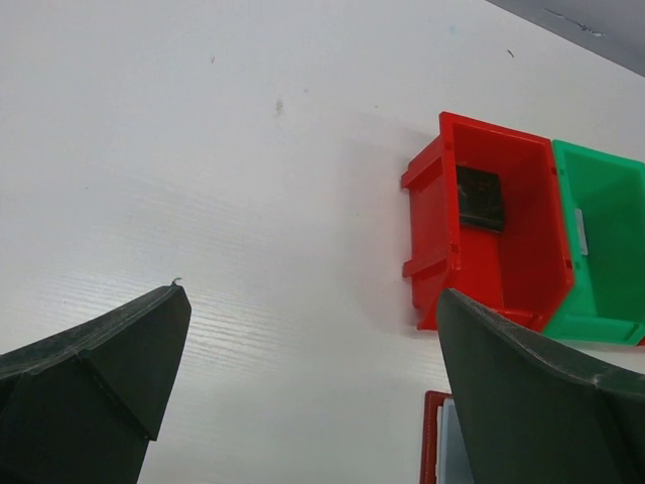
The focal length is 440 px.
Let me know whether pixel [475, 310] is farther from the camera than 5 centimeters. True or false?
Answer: true
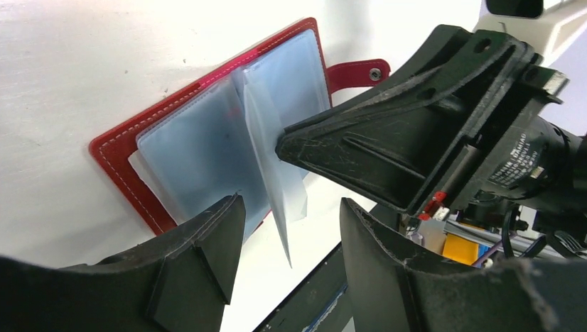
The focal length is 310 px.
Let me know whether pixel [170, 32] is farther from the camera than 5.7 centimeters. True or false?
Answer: true
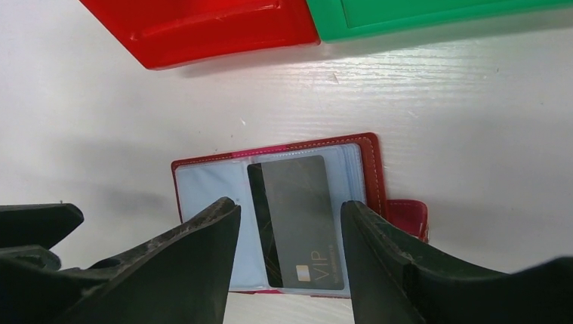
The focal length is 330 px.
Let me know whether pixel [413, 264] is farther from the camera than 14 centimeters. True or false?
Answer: false
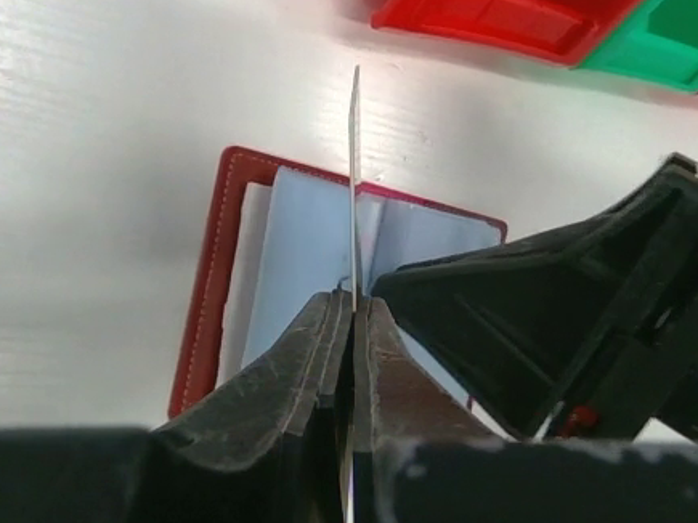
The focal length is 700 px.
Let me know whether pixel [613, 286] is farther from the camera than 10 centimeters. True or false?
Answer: true
